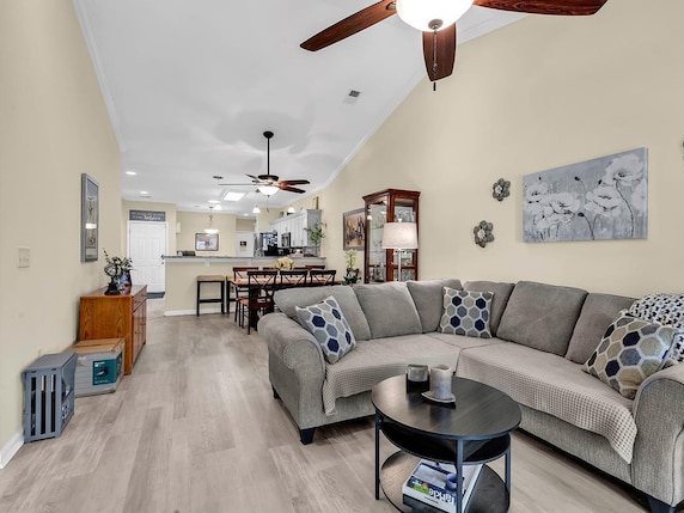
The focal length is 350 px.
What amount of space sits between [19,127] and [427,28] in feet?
8.01

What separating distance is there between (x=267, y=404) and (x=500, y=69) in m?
3.77

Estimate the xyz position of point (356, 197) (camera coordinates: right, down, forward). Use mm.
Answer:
(267, -1035, 6228)

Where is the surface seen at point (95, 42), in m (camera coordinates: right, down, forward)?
(-2.46, -2.13, 3.54)

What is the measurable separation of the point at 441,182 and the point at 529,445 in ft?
9.59

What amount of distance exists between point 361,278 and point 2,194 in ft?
14.7

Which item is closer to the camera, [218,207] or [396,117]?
[396,117]

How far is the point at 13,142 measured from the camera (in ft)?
6.91

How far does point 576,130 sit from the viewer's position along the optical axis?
9.34ft

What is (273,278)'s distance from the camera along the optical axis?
211 inches

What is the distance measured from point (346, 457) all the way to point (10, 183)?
253cm

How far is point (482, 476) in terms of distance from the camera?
174 cm

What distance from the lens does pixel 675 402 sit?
1487 mm

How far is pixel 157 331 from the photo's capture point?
5229mm

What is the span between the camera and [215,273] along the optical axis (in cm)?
684

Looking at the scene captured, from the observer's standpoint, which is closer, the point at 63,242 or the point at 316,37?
the point at 316,37

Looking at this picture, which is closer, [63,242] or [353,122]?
[63,242]

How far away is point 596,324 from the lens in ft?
7.67

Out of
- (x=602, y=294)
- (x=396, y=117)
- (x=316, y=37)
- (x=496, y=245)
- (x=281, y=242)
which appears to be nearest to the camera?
(x=316, y=37)

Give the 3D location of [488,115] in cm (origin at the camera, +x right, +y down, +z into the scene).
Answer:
(151, -146, 362)

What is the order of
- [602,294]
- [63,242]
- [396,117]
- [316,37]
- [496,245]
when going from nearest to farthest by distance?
[316,37] < [602,294] < [63,242] < [496,245] < [396,117]

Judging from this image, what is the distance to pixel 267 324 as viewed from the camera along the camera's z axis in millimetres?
2627

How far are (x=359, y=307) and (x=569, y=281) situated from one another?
5.80ft
